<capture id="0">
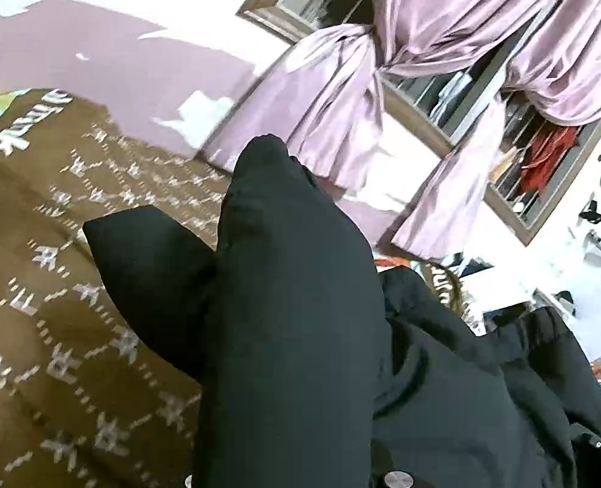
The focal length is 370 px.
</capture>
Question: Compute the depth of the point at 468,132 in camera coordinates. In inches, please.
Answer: The camera is separated from the point at 468,132 by 50.5 inches.

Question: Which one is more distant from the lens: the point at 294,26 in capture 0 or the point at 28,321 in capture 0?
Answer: Measured from the camera, the farther of the point at 294,26 in capture 0 and the point at 28,321 in capture 0 is the point at 294,26 in capture 0.

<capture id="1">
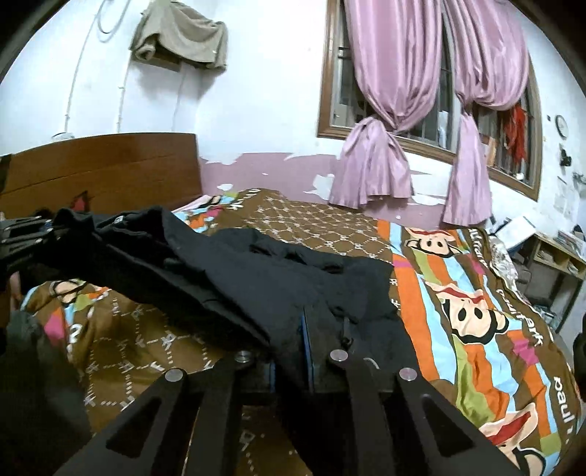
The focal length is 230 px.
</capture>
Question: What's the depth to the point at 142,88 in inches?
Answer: Seen from the camera, the point at 142,88 lies at a depth of 32.0 inches.

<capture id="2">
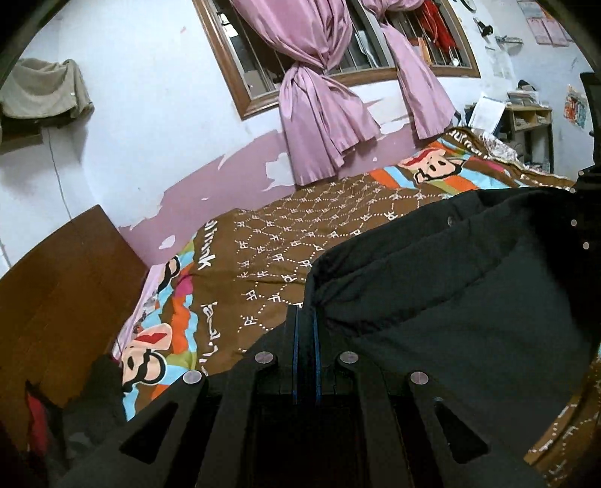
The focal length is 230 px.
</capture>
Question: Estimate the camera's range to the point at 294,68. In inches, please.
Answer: The point at 294,68 has a depth from the camera of 32.9 inches.

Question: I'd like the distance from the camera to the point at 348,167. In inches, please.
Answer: Measured from the camera, the point at 348,167 is 43.5 inches away.

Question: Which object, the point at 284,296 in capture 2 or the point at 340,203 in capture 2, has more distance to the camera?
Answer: Of the point at 284,296 in capture 2 and the point at 340,203 in capture 2, the more remote from the camera is the point at 340,203 in capture 2.

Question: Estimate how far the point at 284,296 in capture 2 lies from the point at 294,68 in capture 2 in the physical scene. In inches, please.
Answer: Going straight from the point at 294,68 in capture 2 to the point at 284,296 in capture 2 covers 40.5 inches.

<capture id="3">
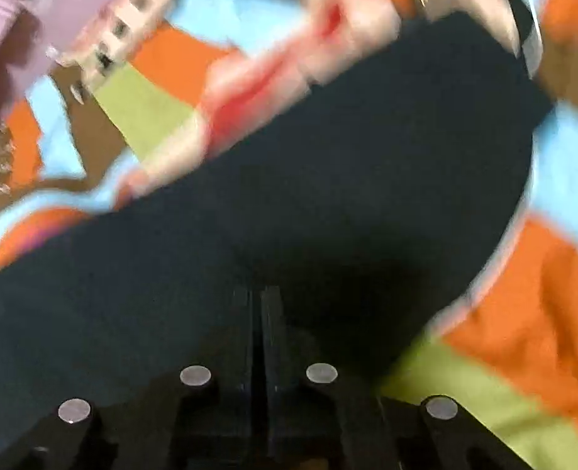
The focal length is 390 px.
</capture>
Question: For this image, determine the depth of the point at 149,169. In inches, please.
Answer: From where the picture was taken, the point at 149,169 is about 13.3 inches away.

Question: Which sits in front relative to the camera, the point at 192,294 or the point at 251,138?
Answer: Of the two, the point at 192,294 and the point at 251,138, the one nearest the camera is the point at 192,294.

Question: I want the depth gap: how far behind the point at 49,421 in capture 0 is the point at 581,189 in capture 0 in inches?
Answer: The extra depth of the point at 581,189 in capture 0 over the point at 49,421 in capture 0 is 59.7 inches.

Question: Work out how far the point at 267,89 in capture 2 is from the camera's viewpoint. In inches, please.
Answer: Relative to the camera, the point at 267,89 in capture 2 sits at a depth of 36.2 inches.

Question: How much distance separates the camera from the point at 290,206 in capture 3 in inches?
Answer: The depth of the point at 290,206 in capture 3 is 7.6 inches.

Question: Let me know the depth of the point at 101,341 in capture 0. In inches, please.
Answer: The point at 101,341 in capture 0 sits 11.3 inches from the camera.

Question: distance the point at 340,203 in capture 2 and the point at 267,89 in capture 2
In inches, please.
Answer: As the crow flies, the point at 340,203 in capture 2 to the point at 267,89 in capture 2 is 27.8 inches.

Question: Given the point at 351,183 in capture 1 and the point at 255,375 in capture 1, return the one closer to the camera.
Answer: Between the point at 351,183 in capture 1 and the point at 255,375 in capture 1, the one more in the foreground is the point at 255,375 in capture 1.

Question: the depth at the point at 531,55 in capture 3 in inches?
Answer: The z-distance from the camera to the point at 531,55 in capture 3 is 8.2 inches.

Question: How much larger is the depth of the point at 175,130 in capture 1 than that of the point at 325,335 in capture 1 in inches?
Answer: The range offset of the point at 175,130 in capture 1 beyond the point at 325,335 in capture 1 is 42.8 inches.

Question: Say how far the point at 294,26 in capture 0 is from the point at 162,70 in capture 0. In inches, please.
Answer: The segment joining the point at 294,26 in capture 0 and the point at 162,70 in capture 0 has a length of 14.8 inches.

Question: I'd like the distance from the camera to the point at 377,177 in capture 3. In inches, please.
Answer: Looking through the camera, the point at 377,177 in capture 3 is about 7.7 inches away.

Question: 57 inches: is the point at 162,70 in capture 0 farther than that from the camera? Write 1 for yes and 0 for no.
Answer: 0

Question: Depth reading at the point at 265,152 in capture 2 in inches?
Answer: The range from the camera to the point at 265,152 in capture 2 is 39.6 inches.

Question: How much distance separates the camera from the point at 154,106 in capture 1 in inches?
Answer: The point at 154,106 in capture 1 has a depth from the camera of 37.7 inches.

